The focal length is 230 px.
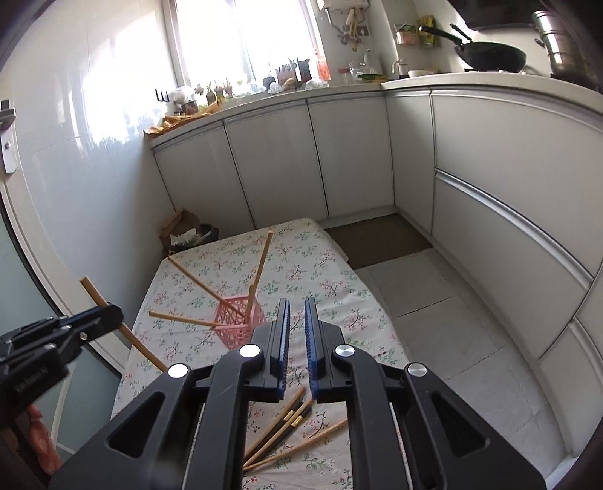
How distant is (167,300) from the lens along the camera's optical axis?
0.581 meters

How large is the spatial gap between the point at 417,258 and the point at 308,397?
87.7 centimetres

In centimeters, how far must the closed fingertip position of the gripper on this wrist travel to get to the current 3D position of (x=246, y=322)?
24.9

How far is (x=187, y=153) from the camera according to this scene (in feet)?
3.230

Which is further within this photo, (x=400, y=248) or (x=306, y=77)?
(x=306, y=77)

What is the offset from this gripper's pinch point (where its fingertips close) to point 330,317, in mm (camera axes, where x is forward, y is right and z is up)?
(316, 64, -98)

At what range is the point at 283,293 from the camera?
1.748 ft

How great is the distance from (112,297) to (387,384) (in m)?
0.807

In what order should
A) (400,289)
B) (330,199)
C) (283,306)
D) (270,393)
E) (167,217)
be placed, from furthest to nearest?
(330,199), (167,217), (400,289), (283,306), (270,393)

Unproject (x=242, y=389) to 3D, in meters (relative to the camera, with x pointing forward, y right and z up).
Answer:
(0.063, -0.017, -0.044)

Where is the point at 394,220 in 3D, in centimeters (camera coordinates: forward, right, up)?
(126.8, 56.8, 17.0)

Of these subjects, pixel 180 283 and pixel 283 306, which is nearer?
pixel 283 306

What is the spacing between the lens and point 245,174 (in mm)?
1084

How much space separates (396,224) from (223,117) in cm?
107.0

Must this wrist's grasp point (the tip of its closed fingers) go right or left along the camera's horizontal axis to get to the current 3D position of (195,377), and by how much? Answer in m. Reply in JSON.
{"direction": "left", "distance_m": 0.037}

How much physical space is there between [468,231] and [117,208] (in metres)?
1.282

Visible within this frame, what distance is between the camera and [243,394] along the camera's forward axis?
6.2 cm

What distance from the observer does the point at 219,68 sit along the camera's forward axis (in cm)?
125.4

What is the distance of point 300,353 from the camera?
0.390m

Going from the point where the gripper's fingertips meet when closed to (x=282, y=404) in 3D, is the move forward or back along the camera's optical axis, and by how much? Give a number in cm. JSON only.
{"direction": "forward", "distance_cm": 18.1}

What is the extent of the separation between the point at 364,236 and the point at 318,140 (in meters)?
0.553

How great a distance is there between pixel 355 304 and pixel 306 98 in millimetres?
941

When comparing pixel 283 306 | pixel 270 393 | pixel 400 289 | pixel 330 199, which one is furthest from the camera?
pixel 330 199

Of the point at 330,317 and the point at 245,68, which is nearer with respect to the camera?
the point at 330,317

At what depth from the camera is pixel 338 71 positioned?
1242 mm

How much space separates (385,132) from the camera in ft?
3.382

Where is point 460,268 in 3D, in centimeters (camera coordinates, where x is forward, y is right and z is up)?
(78.6, 67.2, -7.6)
